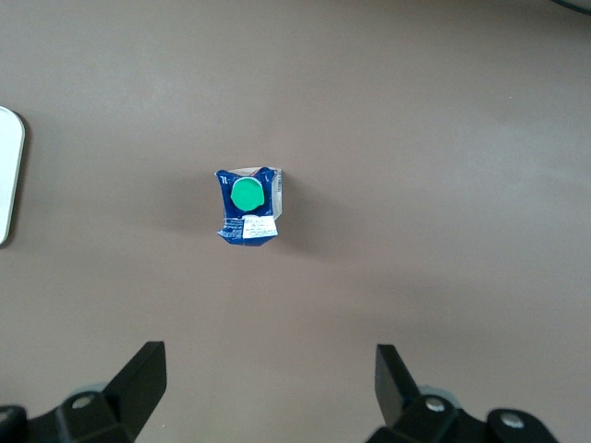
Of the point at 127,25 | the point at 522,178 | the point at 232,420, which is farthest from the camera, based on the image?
the point at 232,420

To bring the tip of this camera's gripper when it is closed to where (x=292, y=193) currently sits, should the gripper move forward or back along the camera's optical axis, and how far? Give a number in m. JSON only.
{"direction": "forward", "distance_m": 0.392}

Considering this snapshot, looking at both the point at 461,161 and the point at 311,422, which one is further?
the point at 311,422

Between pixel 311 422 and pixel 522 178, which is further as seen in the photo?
pixel 311 422

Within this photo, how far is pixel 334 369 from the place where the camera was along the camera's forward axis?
60.1 cm

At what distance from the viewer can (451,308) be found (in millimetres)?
589

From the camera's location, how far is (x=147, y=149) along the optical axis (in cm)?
54.2

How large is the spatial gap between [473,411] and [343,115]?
0.550m

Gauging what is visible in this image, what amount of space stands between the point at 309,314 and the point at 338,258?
0.104m

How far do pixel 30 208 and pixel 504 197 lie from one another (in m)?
0.746

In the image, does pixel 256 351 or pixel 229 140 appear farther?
pixel 256 351

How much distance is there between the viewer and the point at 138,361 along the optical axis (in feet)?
0.426

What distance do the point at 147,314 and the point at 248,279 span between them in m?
0.177

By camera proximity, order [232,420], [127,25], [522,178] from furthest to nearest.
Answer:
1. [232,420]
2. [522,178]
3. [127,25]

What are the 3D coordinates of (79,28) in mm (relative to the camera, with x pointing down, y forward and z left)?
(-284, 515, 317)

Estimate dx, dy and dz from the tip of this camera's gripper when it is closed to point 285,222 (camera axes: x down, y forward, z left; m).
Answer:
(-0.060, 0.399, 0.008)

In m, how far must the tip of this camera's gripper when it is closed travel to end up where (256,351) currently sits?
0.461

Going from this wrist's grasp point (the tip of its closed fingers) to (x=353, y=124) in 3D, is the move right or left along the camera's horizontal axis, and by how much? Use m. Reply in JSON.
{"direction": "right", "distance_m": 0.095}

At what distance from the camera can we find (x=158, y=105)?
1.748 ft

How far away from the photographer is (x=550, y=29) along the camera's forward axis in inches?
20.79

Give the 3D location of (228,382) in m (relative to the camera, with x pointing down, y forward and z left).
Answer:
(0.270, 0.601, 0.117)

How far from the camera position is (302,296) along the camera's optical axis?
0.581 m

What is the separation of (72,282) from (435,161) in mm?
608

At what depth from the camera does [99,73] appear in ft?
1.722

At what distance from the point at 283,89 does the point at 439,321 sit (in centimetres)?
44.9

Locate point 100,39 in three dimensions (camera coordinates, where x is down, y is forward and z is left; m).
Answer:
(-0.269, 0.518, 0.289)

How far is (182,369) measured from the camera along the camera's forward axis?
0.597m
